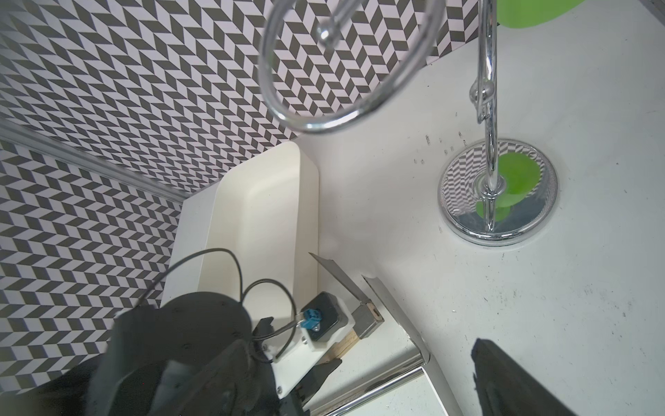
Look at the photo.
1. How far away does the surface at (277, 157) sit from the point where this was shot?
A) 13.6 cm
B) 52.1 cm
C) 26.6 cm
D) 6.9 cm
B) 52.1 cm
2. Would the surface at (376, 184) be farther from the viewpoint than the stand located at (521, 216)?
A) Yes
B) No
A) Yes
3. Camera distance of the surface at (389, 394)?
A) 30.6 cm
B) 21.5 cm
A) 30.6 cm
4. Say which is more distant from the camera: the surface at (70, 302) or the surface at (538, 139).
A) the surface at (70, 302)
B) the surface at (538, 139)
A) the surface at (70, 302)
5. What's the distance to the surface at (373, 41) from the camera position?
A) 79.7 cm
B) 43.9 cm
B) 43.9 cm
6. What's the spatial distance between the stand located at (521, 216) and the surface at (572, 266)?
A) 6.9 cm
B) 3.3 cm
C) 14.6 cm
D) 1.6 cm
A) 6.9 cm
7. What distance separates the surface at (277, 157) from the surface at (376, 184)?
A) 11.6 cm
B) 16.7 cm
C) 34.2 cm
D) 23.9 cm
D) 23.9 cm
